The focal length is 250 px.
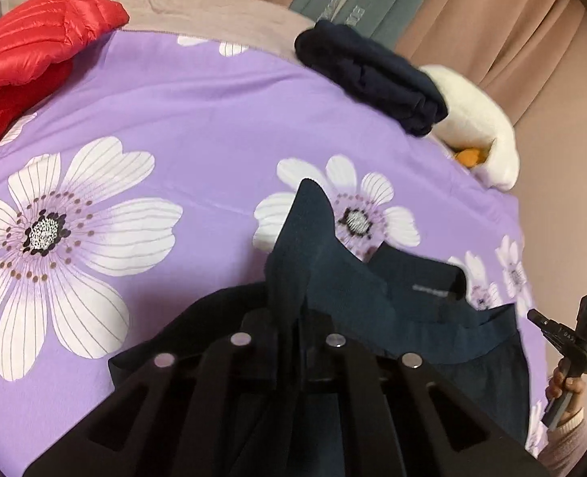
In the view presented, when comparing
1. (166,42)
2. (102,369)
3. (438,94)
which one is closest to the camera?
(102,369)

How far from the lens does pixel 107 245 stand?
16.0 cm

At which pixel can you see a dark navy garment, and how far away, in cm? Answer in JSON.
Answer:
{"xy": [399, 303], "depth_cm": 22.4}

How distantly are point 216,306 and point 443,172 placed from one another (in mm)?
526

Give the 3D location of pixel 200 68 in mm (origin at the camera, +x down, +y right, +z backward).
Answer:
(-255, -139, -290)

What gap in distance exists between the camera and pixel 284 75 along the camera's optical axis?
0.336 metres

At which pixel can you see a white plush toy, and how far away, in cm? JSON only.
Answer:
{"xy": [475, 113], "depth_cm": 45.3}

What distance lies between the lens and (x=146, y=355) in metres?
0.119

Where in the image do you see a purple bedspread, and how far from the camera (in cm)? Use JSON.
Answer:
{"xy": [206, 105], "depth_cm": 29.2}

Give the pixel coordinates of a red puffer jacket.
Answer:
(16,49)

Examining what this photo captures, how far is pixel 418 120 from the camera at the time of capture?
1.322 ft

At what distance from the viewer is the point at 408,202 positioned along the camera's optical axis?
1.278ft

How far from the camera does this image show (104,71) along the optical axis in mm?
246

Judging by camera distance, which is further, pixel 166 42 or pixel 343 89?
pixel 343 89

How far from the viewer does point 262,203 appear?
0.253m

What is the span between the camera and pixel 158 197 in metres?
0.205

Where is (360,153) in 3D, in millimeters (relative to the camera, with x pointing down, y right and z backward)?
(-142, 114, -391)

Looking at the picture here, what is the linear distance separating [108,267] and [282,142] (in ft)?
0.871

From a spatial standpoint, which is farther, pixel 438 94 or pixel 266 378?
pixel 438 94

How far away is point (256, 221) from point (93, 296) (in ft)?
0.536

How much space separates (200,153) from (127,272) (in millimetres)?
157
